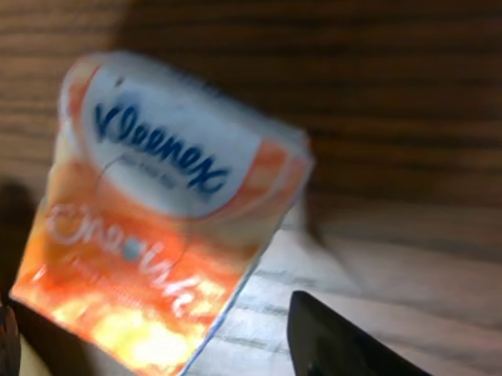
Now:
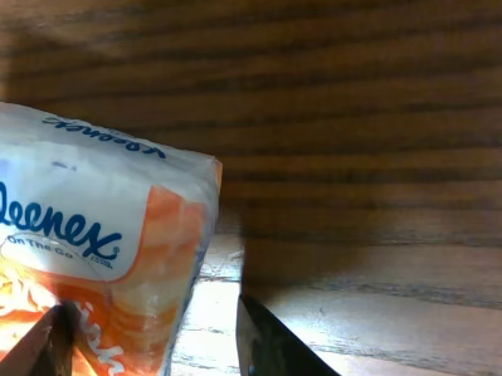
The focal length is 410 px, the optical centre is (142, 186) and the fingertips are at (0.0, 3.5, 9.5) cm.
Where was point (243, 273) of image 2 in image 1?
[299, 221]
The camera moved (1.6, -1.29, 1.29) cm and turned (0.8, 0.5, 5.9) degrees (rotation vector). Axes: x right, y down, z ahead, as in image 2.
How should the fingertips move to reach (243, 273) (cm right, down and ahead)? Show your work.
Match in image 1: (299, 221)
Lens distortion: small
Without the rotation = (299, 221) rotated by (-0.8, -0.5, -5.9) degrees = (298, 211)
Parallax in y = 211 - 273 = -62 px
Pixels from centre = 211 - 186 = 25 px
Depth = (focal length · move down - pixels from centre · move ahead) / parallax = (410 · (-1.29) - 25 · 1.29) / (-62) = (-528.9 - 32.25) / (-62) = -561.15 / (-62) = 9.1 cm
Right of the camera = (x - centre x) · depth / focal length = (243 - 142) · 9.1 / 410 = 2.2 cm
Down from the camera = (y - centre y) · depth / focal length = (273 - 186) · 9.1 / 410 = 1.9 cm
From the fingertips = (right, down, depth) - fingertips = (2.2, 1.9, 9.1) - (0.0, 3.5, 9.5) = (2.2, -1.6, -0.4) cm
Between the fingers? maybe
